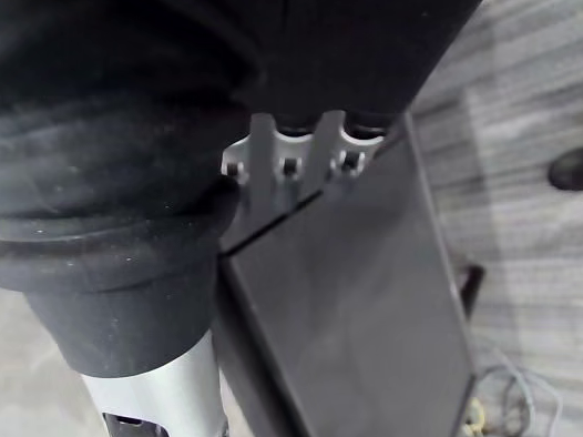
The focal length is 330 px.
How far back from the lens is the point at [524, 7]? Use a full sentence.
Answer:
The camera is separated from the point at [524, 7] by 47.1 cm.
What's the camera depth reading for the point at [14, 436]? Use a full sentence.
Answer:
The estimated depth of the point at [14, 436] from the camera is 20.8 cm.
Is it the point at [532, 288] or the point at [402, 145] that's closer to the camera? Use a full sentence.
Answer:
Checking the point at [532, 288] against the point at [402, 145], the one with less depth is the point at [402, 145].
